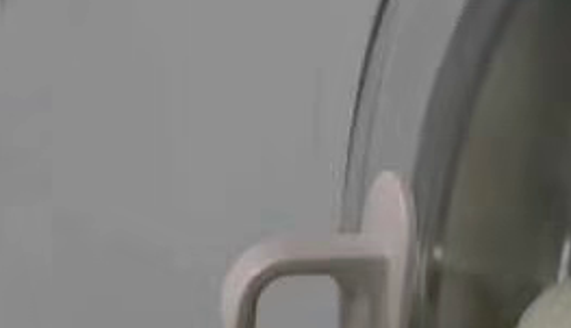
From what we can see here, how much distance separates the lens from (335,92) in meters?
0.50

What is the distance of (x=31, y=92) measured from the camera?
483 millimetres

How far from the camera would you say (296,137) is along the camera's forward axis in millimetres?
502

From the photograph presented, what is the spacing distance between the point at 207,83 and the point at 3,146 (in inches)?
5.93

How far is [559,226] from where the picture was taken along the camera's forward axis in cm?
32.9

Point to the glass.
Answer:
[474,116]

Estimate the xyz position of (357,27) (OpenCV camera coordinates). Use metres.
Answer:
(0.047, -0.093, 0.501)

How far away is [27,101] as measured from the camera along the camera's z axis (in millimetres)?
483

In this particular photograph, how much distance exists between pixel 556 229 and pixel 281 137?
0.708ft

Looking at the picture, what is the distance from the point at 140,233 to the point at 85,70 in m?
0.12

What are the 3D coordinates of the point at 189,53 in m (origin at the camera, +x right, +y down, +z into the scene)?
(-0.067, -0.076, 0.491)

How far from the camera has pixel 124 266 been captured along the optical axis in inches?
19.54

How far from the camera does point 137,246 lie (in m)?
0.50

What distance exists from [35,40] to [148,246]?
164 millimetres

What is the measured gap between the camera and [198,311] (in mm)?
503
